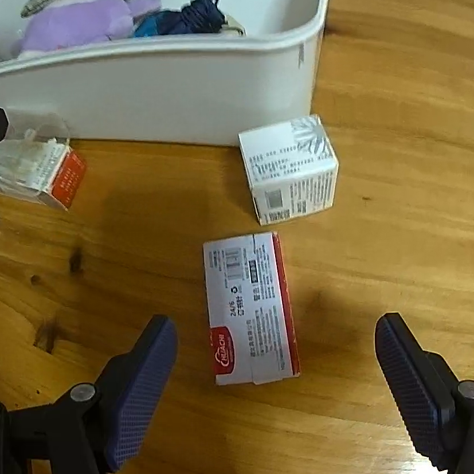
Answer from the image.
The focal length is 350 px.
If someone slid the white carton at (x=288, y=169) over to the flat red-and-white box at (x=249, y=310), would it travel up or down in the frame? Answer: Down.
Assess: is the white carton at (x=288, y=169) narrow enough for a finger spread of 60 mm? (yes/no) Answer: Yes.
